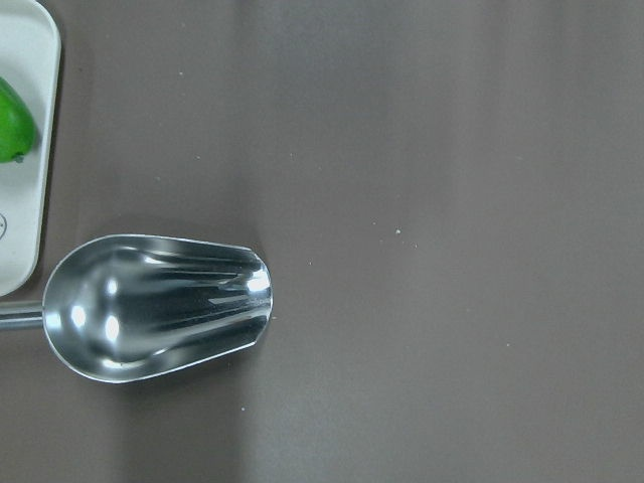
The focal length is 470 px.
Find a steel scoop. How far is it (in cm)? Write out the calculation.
Position in the image: (137, 307)
Endpoints: (135, 234), (135, 379)
Size in the image = 379 − 234 = 145 px
Actual size ≈ 10.0 cm
Depth = focal length × actual size / size in the image = 470 × 10.0 / 145 = 32.4 cm
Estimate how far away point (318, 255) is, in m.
0.355
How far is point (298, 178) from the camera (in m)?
0.354
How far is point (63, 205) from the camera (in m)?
0.347
